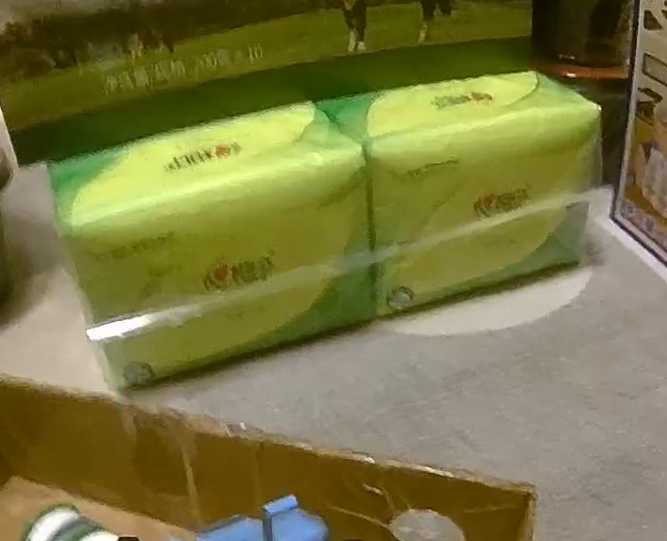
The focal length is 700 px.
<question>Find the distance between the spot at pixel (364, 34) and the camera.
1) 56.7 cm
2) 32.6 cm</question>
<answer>2</answer>
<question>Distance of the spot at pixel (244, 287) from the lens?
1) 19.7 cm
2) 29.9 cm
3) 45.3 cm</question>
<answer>2</answer>
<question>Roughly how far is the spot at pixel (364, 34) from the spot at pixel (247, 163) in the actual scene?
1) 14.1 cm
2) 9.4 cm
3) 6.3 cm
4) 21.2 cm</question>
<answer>2</answer>
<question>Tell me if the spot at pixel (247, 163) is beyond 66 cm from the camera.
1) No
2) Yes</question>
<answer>1</answer>
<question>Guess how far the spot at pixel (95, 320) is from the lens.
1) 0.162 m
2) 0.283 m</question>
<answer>2</answer>
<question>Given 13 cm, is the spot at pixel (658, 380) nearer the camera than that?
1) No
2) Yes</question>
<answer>1</answer>
